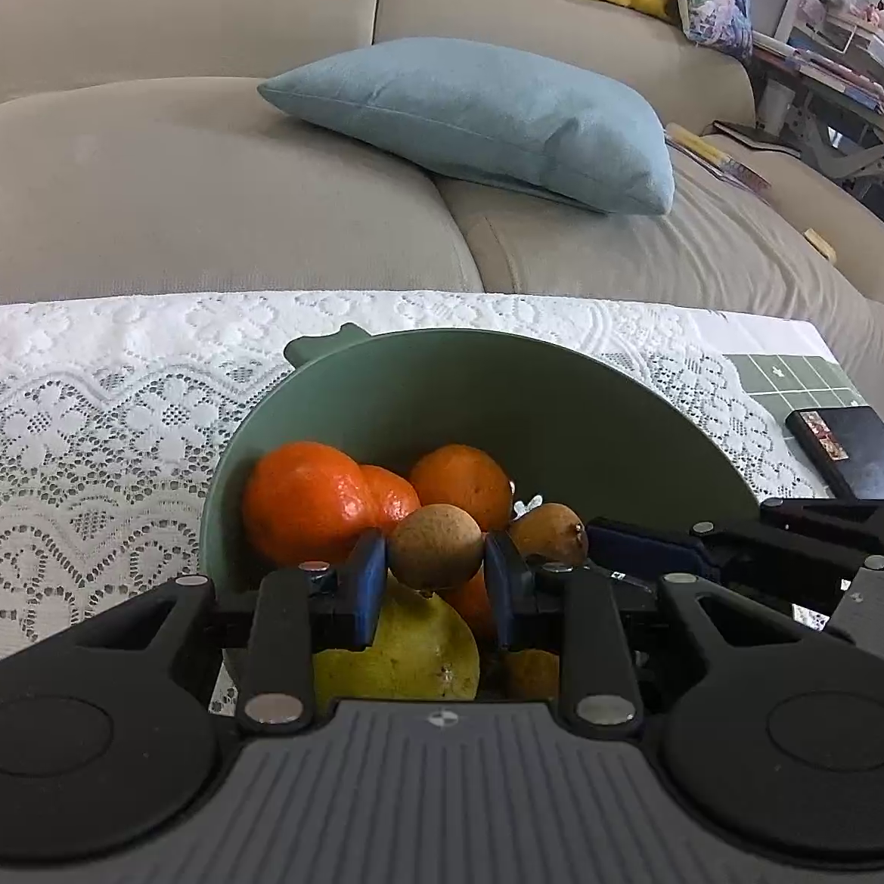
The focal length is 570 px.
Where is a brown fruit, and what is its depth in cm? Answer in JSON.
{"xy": [436, 548], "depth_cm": 14.5}
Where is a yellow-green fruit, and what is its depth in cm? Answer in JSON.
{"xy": [423, 654], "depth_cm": 15.1}
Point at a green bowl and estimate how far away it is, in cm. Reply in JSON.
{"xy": [579, 435], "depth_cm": 24.9}
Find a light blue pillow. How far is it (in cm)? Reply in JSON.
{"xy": [478, 112], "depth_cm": 51.1}
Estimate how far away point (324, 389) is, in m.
0.203
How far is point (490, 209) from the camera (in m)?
0.555
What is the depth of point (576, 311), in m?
0.428
